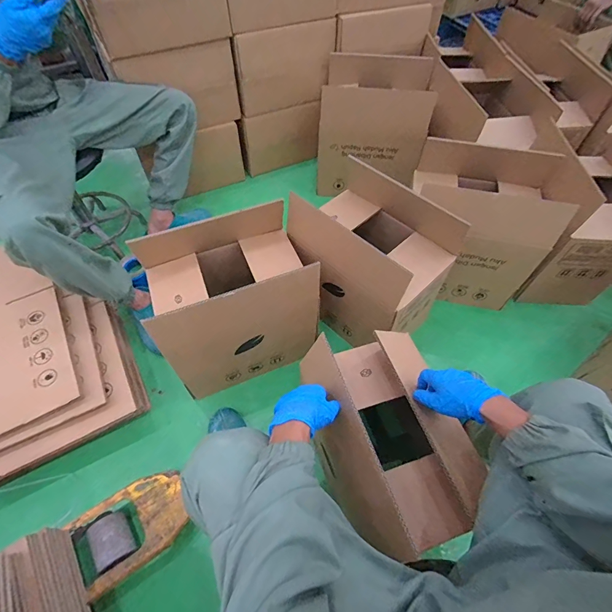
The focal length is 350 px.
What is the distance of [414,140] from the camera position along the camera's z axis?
4.011ft

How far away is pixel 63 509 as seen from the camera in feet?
2.731

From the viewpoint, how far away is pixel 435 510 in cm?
60.0

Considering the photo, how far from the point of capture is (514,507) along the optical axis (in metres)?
0.462

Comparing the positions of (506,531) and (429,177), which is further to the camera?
(429,177)

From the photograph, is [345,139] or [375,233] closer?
[375,233]

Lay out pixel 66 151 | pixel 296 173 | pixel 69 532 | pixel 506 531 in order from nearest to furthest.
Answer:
pixel 506 531 → pixel 69 532 → pixel 66 151 → pixel 296 173

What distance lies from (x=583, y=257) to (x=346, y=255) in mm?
704

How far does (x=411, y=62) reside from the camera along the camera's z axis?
125.6 centimetres

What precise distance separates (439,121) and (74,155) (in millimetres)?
1136

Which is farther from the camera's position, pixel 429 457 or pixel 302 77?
pixel 302 77

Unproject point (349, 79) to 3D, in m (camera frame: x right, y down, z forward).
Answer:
(0.165, -0.864, 1.352)

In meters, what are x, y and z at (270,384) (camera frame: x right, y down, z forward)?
(-0.102, 0.224, 1.005)

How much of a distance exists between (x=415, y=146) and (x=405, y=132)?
63 millimetres

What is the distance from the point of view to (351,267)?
836 mm

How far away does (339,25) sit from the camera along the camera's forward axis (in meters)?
1.211

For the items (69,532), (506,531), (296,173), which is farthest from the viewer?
(296,173)

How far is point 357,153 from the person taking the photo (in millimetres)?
1273

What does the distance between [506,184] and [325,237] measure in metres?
0.646

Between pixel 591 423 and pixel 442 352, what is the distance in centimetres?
64.9

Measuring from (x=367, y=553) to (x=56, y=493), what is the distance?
79.7 cm

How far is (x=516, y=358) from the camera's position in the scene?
1.094 m

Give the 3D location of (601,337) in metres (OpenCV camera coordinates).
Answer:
(0.925, 0.097, 1.108)
